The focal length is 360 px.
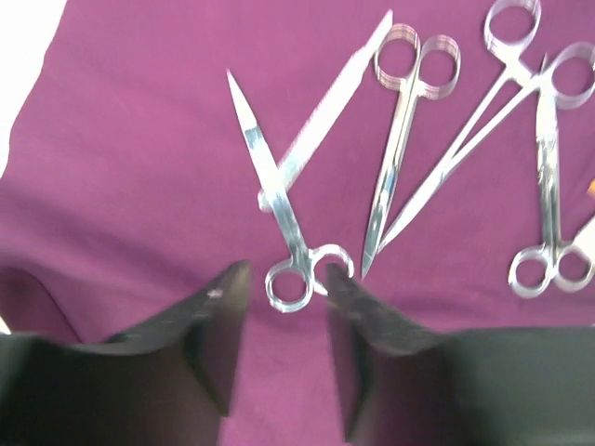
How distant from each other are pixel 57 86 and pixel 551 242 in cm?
29.4

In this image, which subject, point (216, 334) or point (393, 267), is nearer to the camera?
point (216, 334)

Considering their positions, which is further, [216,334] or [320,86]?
[320,86]

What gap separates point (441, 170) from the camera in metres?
0.21

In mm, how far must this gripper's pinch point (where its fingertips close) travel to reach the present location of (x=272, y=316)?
80

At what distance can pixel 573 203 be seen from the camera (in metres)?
0.21

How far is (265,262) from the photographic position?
8.42 inches

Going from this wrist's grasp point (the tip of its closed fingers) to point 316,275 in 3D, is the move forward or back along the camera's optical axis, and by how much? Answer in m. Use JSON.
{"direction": "forward", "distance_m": 0.067}

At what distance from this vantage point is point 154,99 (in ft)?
0.65

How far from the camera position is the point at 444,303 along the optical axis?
0.22 m

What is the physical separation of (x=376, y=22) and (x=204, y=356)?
0.615 feet

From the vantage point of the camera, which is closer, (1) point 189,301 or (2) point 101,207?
(1) point 189,301

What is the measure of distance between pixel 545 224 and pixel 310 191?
14.0 cm

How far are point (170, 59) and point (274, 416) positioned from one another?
0.724ft

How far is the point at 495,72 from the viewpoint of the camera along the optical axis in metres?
0.20

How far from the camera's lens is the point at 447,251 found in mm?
215

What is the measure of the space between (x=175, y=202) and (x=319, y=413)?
0.523ft

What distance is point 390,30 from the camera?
19.3cm

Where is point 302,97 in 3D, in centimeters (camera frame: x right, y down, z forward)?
(0.1, -7.2, 19.8)

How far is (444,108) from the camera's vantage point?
201mm

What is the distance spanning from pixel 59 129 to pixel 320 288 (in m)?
0.17

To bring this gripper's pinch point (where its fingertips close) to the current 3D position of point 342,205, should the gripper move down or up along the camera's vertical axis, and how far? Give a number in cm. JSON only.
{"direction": "up", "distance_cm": 2.9}

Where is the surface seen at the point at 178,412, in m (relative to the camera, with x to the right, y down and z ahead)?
(-0.023, 0.035, 0.069)

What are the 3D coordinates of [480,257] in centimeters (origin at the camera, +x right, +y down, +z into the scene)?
(10.8, 1.8, 21.7)

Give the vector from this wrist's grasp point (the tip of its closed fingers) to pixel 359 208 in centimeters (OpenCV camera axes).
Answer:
(4.0, -2.8, 6.0)
